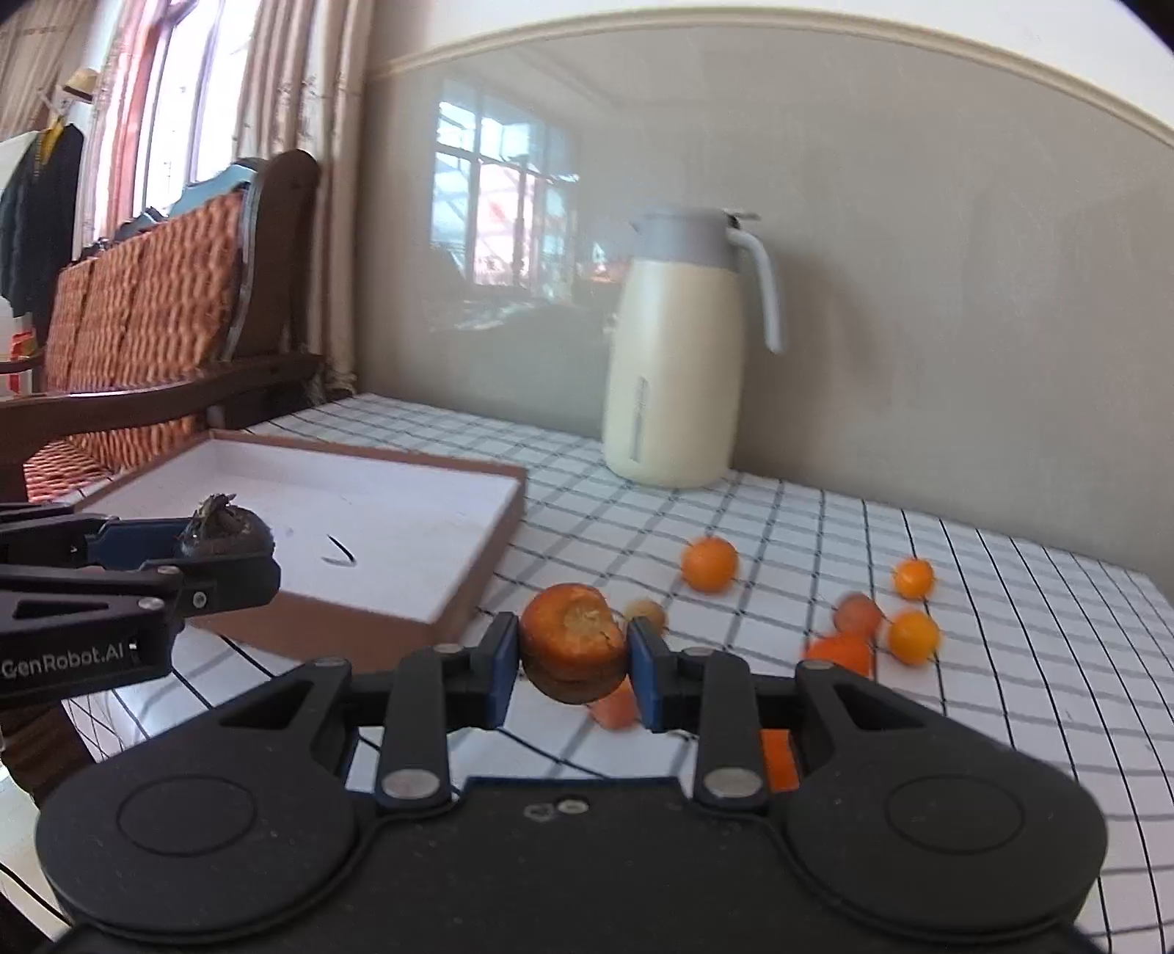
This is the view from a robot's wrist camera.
Find the true width of the orange fruit seen at (711, 558). Measure in millimetres.

roughly 38 mm

which is nearer, the orange fruit seen at (711, 558) or the cream thermos jug

the orange fruit

